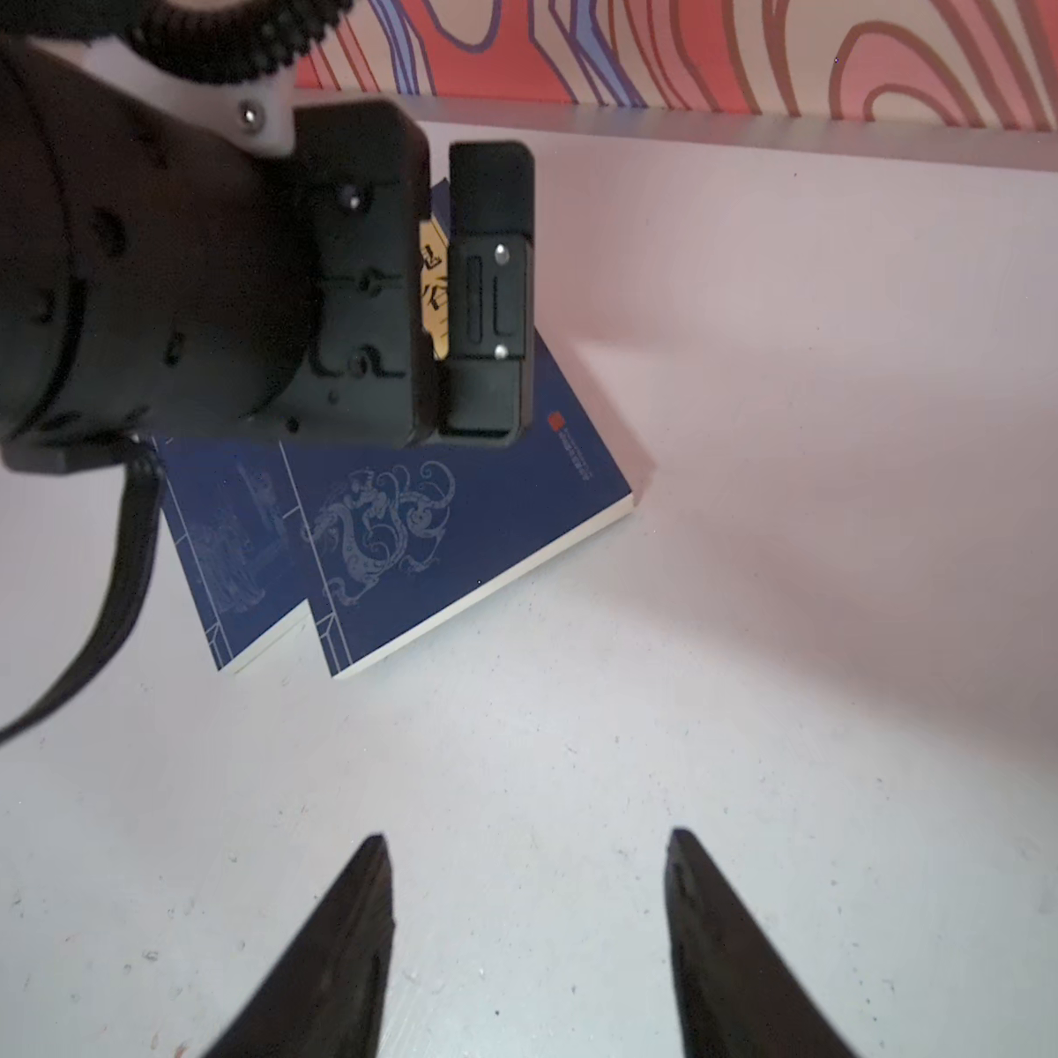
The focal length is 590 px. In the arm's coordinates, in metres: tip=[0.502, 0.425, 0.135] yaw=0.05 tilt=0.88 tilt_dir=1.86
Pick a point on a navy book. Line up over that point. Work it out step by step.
Navy book: pixel (376, 534)
Where the gripper would land: (635, 825)
Error right in the image ≈ -0.096 m
Error up in the image ≈ 0.099 m
Image right, in the arm's axes = (cos(yaw), sin(yaw)) = (cos(0.05), sin(0.05)) = (0.999, 0.050)
Image up, in the arm's axes = (-sin(yaw), cos(yaw)) = (-0.050, 0.999)
Move = error right × image right + error up × image up = -0.096 × (0.999, 0.050) + 0.099 × (-0.050, 0.999) = (-0.101, 0.094) m
Target = tip + move = (0.502, 0.425) + (-0.101, 0.094) = (0.401, 0.519) m
Length of the move = √((-0.101)² + 0.094²) = 0.138 m
Lined up before moving (within 0.02 m)? 0.138 ≥ 0.02, so no
